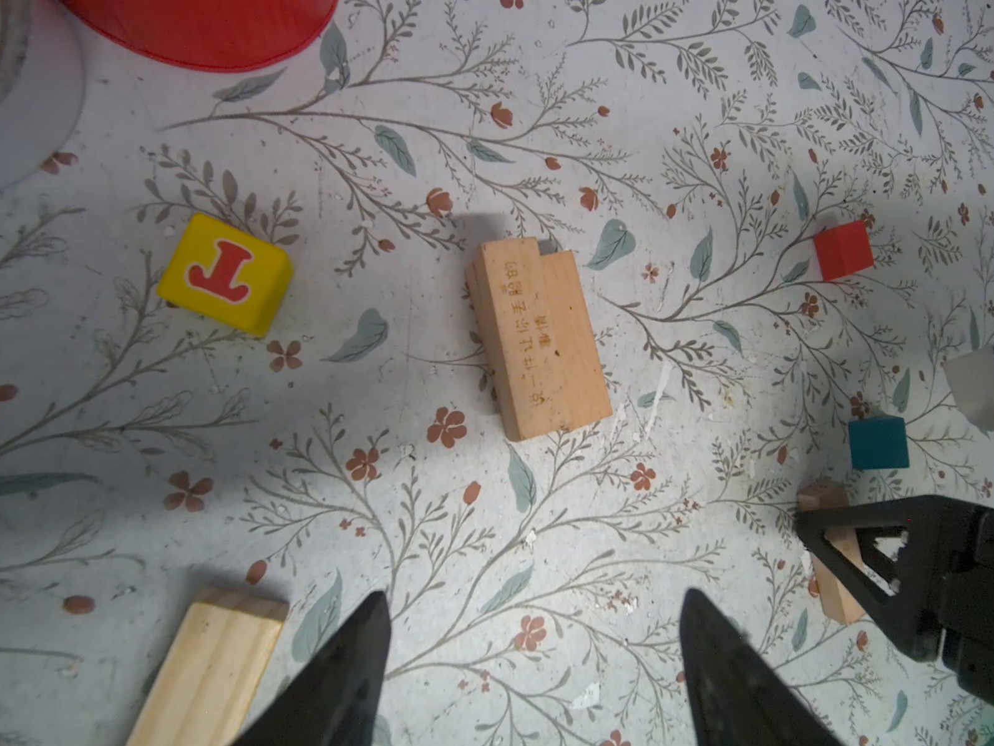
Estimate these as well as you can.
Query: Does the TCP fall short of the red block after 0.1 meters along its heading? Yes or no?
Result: Yes
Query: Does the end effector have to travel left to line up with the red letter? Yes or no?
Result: Yes
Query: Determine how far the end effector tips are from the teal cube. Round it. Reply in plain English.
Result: Straight-line range from the fingertips to the teal cube: 0.29 meters.
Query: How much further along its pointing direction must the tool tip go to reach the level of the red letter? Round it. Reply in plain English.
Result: Only counting the approach direction, the red letter is forward of the fingertip plane by 0.08 meters.
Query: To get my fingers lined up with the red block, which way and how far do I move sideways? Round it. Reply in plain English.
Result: The left-right offset of the red block with respect to the end effector is 0.20 meters to the right.
